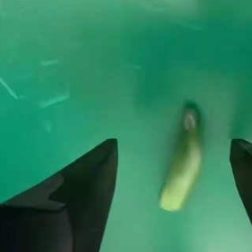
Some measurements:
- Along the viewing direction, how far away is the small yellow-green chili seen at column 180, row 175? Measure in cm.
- around 11.8 cm
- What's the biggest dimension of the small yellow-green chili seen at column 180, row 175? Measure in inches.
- around 2.0 in
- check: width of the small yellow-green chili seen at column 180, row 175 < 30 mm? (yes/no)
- yes
